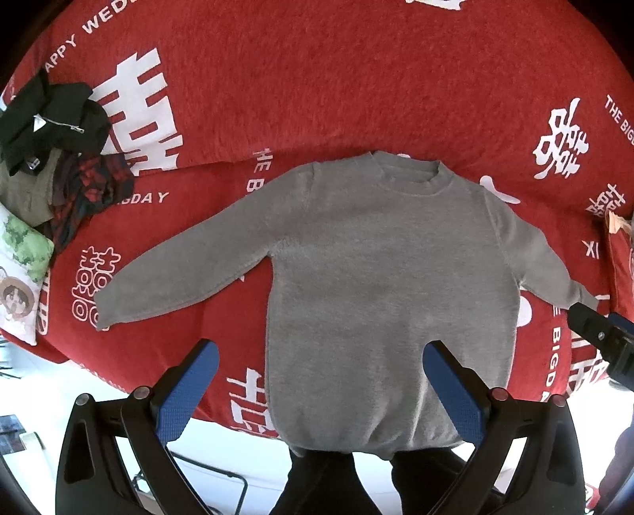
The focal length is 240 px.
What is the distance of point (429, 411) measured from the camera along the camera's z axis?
0.28 metres

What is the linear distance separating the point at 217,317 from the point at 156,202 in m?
0.26

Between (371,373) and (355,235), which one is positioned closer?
(371,373)

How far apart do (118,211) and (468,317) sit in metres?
0.69

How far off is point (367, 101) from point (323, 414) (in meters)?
0.44

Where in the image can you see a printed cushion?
(20,277)

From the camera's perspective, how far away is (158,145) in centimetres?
36.2

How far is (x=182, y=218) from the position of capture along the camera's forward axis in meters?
0.39

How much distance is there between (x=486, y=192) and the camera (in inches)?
14.41

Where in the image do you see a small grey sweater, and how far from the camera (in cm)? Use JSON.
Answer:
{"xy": [388, 285], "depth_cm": 32.5}

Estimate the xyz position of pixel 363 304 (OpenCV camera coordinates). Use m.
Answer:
(0.061, 0.047, 0.319)

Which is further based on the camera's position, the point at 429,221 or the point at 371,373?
the point at 429,221

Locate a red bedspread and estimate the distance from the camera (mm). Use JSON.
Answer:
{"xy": [317, 79], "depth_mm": 256}

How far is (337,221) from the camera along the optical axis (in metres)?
0.35

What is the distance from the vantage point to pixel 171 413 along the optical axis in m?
0.07

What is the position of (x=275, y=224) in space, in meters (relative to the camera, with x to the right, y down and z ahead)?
(-0.063, -0.067, 0.354)

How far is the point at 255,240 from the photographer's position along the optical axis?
35.1cm

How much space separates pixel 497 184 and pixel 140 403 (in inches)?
23.10

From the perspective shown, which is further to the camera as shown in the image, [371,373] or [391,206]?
[391,206]

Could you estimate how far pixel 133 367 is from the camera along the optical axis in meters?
0.32
